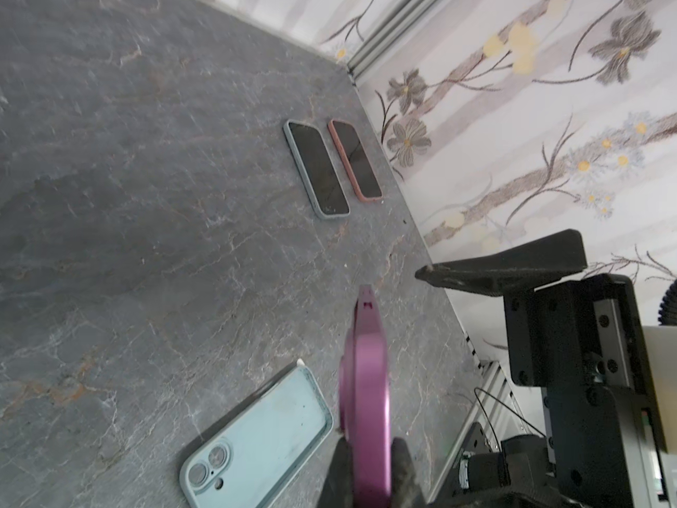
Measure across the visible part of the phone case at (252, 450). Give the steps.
True size ~ 7.7 cm
Opposite edges: (229, 423), (284, 487)
Size in pixels = sqrt((284 - 229)**2 + (487 - 423)**2) = 84 px
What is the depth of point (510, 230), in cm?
74.6
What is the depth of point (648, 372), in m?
0.162
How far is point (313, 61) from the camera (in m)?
0.673
